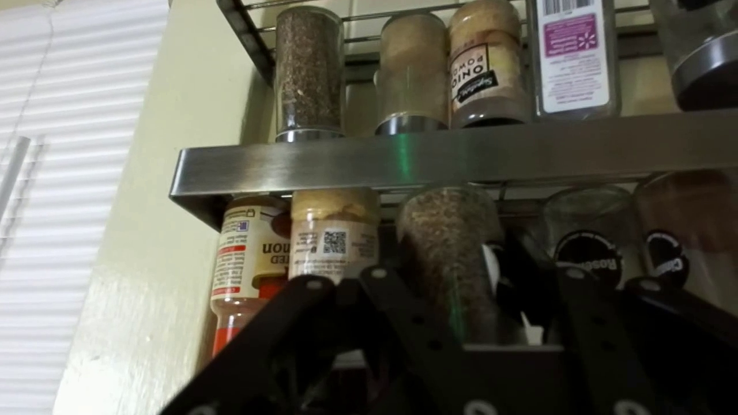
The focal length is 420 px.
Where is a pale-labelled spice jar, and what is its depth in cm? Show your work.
Location: (334, 212)
Edges: (291, 233), (377, 236)
Apparent size = sqrt((377 - 291)^2 + (236 - 233)^2) = 86 px
Actual size: about 3.9 cm
Depth = focal length * actual size / apparent size = 420 * 3.9 / 86 = 19.0 cm
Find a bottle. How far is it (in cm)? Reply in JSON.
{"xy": [572, 39], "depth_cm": 21.7}
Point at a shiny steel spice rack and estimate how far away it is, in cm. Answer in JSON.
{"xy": [639, 44], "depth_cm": 27.4}
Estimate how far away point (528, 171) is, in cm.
16.4
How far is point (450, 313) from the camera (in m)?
0.142
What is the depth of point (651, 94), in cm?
26.0
